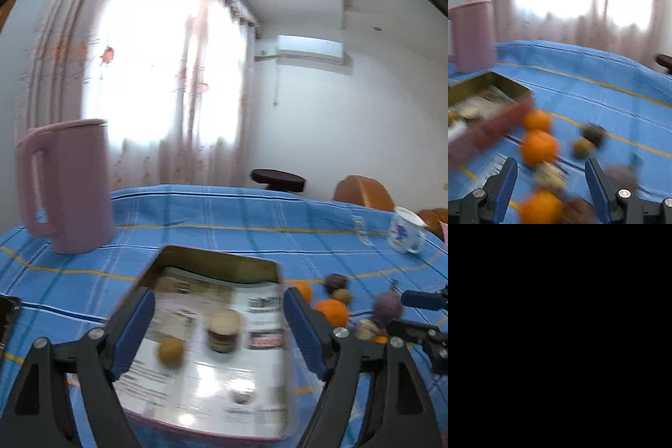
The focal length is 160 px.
Q: Give the depth of the pale fruit at (549, 173) relative to the camera.
A: 15 cm B: 8 cm
A: A
Q: How far does the box at (505, 120) lie from the point of view of this shot?
A: 10 cm B: 6 cm C: 14 cm D: 22 cm
A: D
Q: Let me know whether pixel (665, 33) is farther from the camera than 75 cm.
A: Yes B: No
A: A
Q: I need to know which of pixel (582, 110) and pixel (521, 162) is farther from the camera.
A: pixel (582, 110) B: pixel (521, 162)
A: A
Q: How far from the camera would you say pixel (669, 19) is?
A: 169 cm B: 80 cm C: 357 cm
A: A
Q: Pixel (582, 110) from pixel (665, 33), distance?
A: 248 cm B: 69 cm C: 130 cm D: 36 cm
A: A
